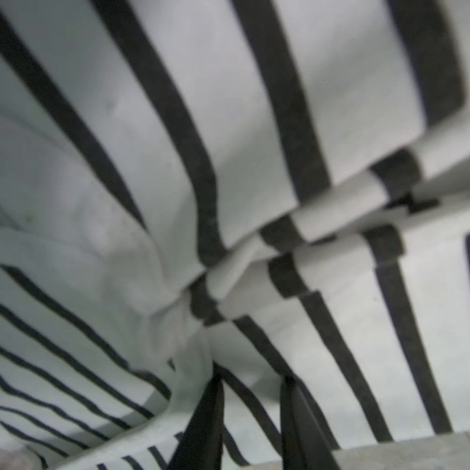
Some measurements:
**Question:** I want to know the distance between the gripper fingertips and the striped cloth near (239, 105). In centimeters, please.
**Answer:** 8.3 cm.

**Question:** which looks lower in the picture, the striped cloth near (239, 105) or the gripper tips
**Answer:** The gripper tips.

